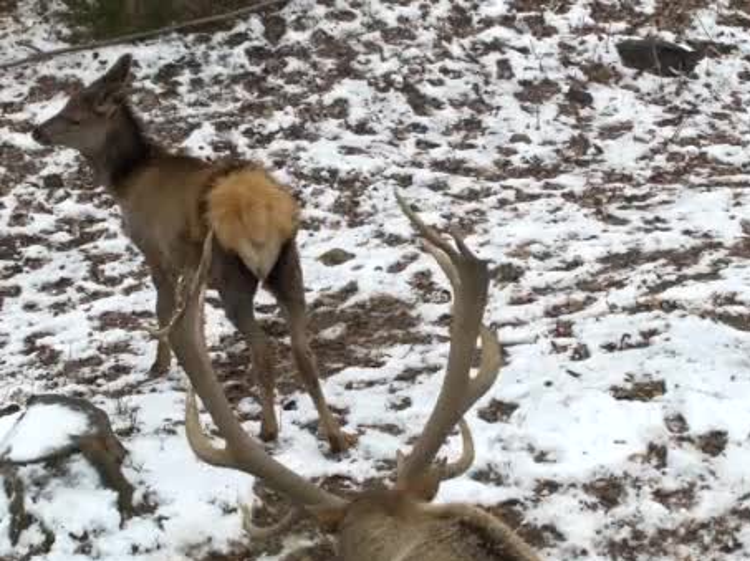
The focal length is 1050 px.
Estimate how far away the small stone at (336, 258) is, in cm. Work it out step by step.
Endpoints: (318, 259), (355, 255)
Physical size ~ 29.0 cm
Size in pixels = sqrt((355 - 318)**2 + (259 - 255)**2) = 37 px
Depth = focal length * physical size / size in pixels = 1050 * 29.0 / 37 = 823.0 cm
